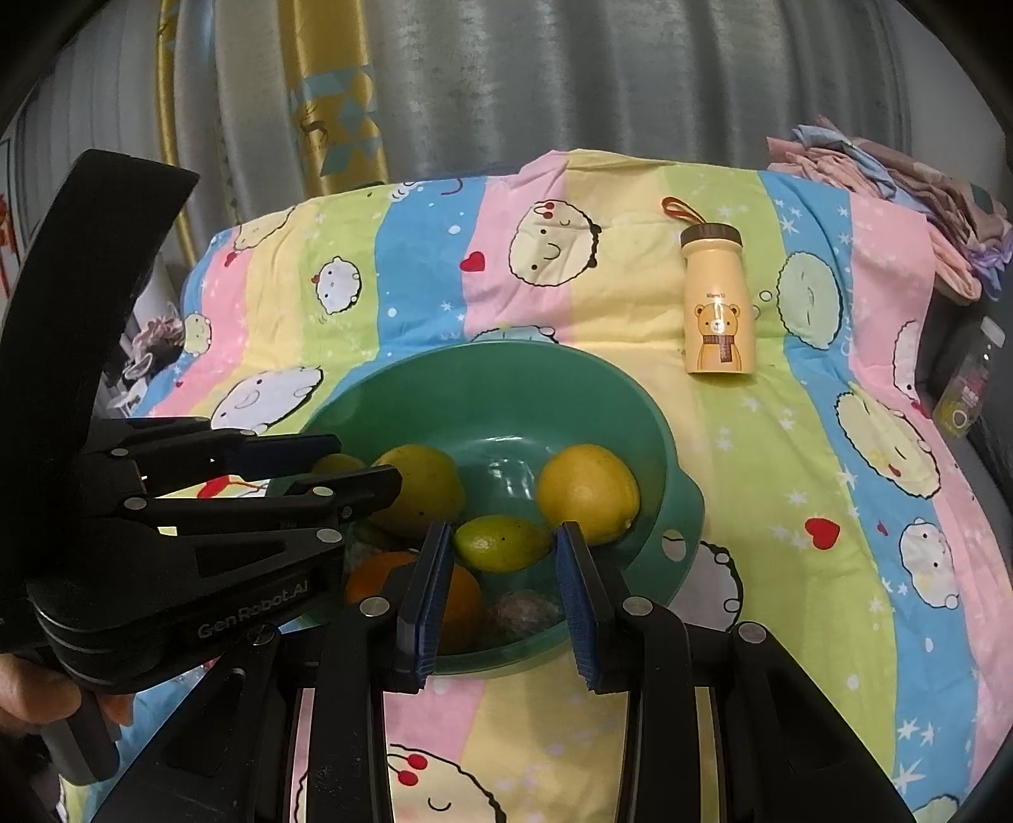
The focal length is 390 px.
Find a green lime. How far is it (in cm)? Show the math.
Position in the image: (504, 543)
Opposite edges: (503, 515), (503, 573)
Size in pixels = 573 − 515 = 58 px
Actual size ≈ 1.8 cm
Depth = focal length × actual size ÷ size in pixels = 390 × 1.8 ÷ 58 = 12.1 cm
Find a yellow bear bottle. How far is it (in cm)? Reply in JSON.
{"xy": [719, 317], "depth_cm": 28.4}
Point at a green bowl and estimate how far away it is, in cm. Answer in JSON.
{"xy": [507, 374], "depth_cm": 25.7}
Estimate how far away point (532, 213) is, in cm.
35.0
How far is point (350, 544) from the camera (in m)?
0.204
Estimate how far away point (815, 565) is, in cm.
16.9
